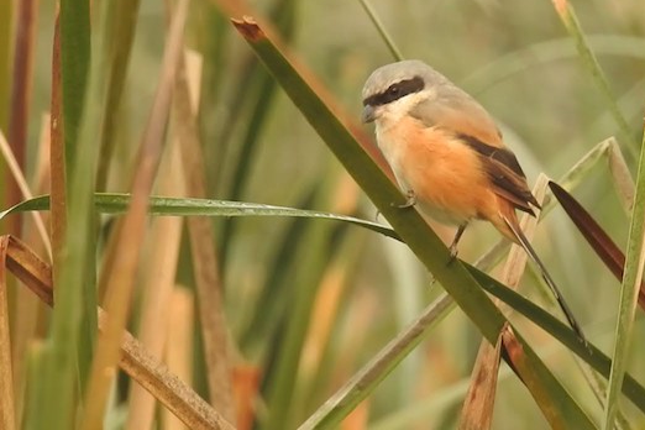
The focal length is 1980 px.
### Give me the depth of the bird perched on leaf.
(A) 257.2 cm (B) 119.1 cm (C) 25.5 cm (D) 55.1 cm
B

### Does the bird perched on leaf have a width larger than 10 cm?
(A) Yes (B) No
B

